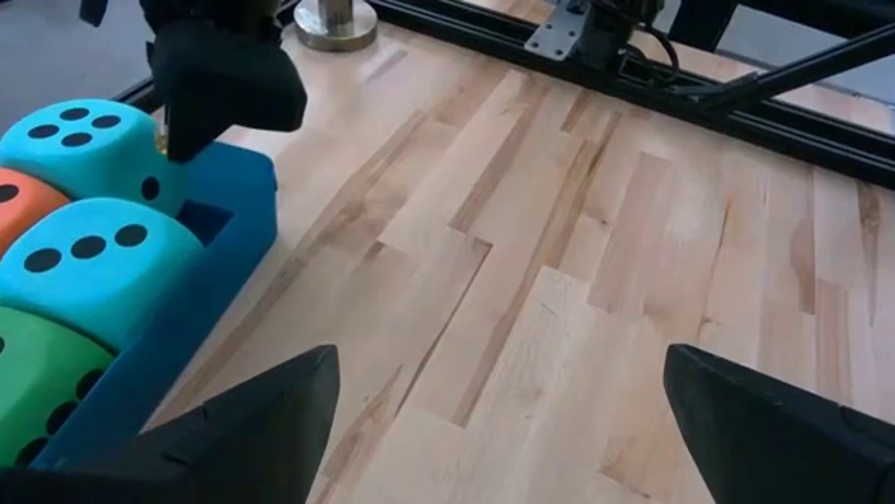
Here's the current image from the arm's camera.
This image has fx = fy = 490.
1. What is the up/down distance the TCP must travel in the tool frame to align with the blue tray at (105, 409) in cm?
Down: 9.7 cm
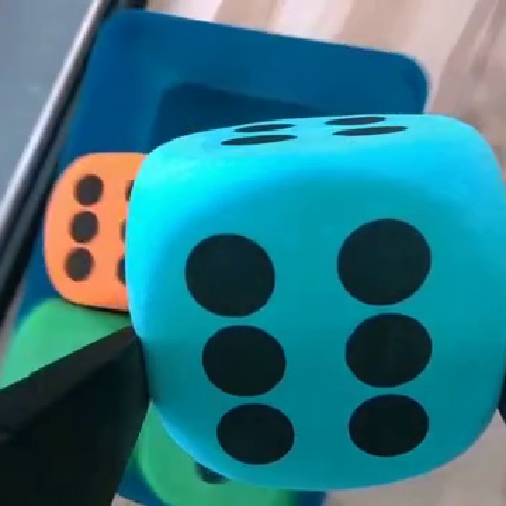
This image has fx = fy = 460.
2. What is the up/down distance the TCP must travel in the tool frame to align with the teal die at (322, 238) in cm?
Up: 3.0 cm
